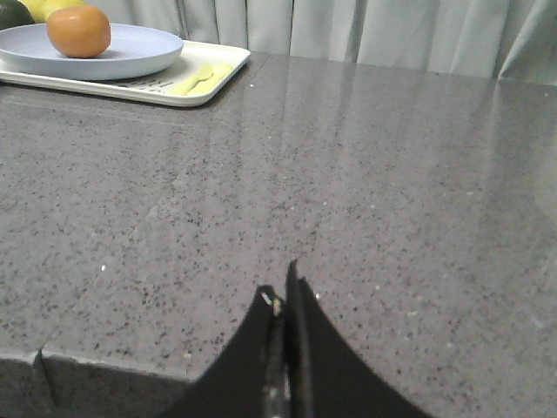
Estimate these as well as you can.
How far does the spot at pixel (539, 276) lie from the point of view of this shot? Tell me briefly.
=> Its depth is about 256 mm.
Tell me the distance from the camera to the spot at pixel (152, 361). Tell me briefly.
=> Looks like 183 mm.
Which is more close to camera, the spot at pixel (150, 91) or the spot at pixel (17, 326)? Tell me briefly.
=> Pretty sure it's the spot at pixel (17, 326).
